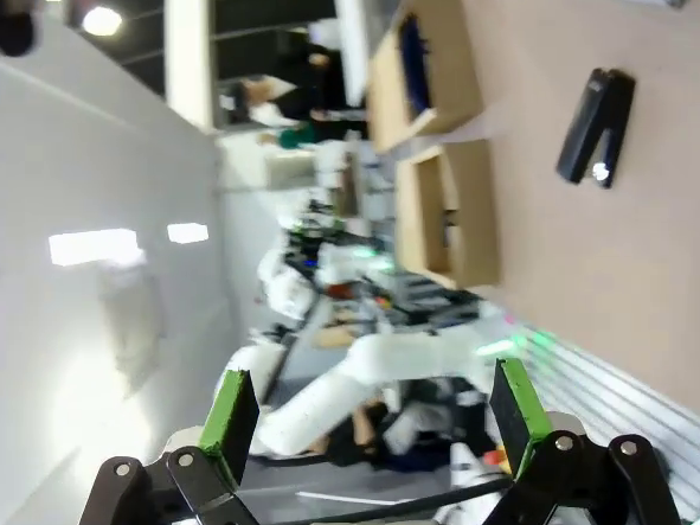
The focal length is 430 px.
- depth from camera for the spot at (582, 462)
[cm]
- About 8.6 cm from the camera.
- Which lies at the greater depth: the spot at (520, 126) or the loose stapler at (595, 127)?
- The spot at (520, 126) is further away.
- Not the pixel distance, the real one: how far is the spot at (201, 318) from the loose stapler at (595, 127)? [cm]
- Looks like 468.7 cm.
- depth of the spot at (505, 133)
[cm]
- The depth is 60.2 cm.
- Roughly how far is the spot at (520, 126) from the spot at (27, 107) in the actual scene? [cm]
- Close to 248.0 cm.
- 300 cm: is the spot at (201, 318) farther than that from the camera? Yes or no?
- yes
